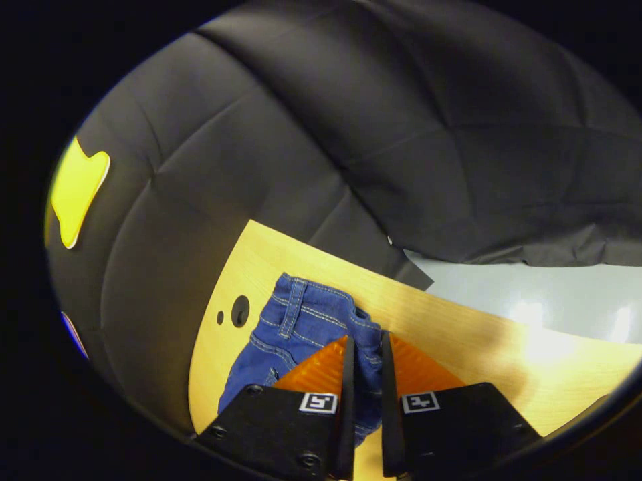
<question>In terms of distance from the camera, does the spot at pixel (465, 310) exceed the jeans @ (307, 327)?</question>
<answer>Nope</answer>
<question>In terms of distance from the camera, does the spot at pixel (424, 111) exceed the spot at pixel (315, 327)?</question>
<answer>Yep</answer>
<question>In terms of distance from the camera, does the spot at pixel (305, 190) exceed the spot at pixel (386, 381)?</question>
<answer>Yep</answer>
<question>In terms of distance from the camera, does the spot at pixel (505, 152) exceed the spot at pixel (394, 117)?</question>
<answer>Nope</answer>
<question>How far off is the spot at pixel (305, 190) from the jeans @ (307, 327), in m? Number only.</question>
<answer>0.359</answer>
